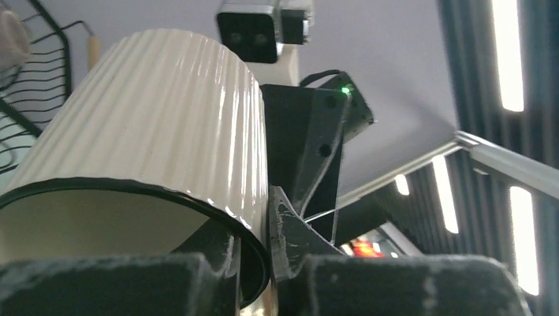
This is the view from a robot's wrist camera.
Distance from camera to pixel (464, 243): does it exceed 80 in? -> Yes.
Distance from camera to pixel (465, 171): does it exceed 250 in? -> No.
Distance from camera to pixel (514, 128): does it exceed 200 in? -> No.
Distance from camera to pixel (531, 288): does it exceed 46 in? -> Yes.
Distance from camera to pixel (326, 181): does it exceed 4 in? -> Yes.
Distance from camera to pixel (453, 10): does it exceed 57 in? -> Yes.
